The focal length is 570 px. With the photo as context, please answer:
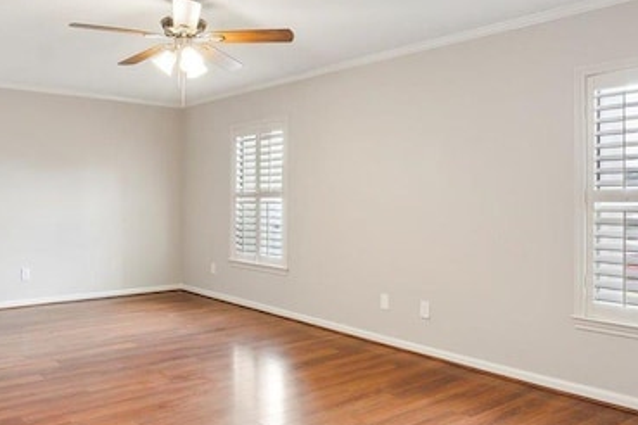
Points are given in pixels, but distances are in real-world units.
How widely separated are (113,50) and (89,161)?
7.41 feet

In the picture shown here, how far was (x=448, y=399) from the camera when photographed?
3.71 metres

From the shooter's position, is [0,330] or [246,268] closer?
[0,330]

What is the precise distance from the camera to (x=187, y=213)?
7.36 metres

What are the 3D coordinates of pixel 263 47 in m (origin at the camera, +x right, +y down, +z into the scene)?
(-0.47, -1.37, 4.71)

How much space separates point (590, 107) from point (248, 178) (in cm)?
366

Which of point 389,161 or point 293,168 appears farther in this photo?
point 293,168

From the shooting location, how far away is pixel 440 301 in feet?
15.0

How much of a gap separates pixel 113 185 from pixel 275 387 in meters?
3.99

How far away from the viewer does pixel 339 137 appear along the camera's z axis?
17.5ft

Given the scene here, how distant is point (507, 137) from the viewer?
4.16 meters

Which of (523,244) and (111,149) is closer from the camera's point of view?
(523,244)

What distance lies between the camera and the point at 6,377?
3773 mm

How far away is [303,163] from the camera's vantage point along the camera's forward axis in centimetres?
571

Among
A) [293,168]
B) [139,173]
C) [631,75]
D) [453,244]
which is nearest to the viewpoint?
[631,75]

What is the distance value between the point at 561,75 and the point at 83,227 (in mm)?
5177

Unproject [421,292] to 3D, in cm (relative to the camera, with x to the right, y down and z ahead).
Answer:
(79, 64, 471)

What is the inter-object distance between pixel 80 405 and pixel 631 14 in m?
4.02

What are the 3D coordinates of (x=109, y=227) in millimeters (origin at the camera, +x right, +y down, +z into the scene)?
(-2549, 180, 6744)

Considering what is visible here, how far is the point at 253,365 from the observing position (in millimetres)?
4275

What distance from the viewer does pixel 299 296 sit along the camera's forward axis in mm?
5783

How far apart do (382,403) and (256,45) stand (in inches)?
114

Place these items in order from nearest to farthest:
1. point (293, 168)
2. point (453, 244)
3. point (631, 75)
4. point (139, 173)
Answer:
point (631, 75)
point (453, 244)
point (293, 168)
point (139, 173)
